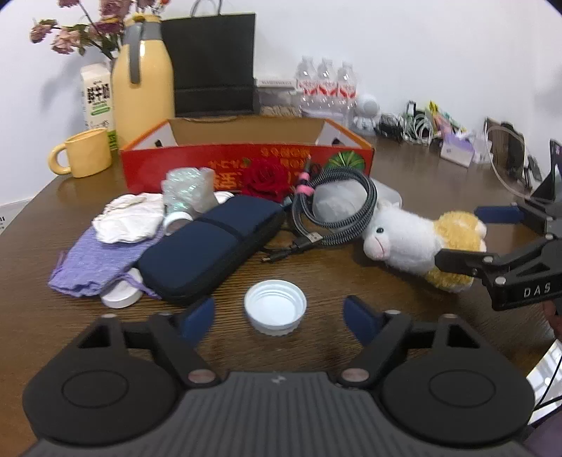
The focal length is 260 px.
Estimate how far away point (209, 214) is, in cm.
23.1
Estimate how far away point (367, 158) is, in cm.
32.3
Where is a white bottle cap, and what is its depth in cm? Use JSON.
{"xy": [275, 307], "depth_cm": 17.1}
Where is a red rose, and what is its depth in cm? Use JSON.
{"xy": [267, 176], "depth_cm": 28.9}
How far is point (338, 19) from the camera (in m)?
0.584
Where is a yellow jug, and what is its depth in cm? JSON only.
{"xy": [144, 81], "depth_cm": 39.4}
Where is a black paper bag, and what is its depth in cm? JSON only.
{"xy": [211, 63], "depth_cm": 52.4}
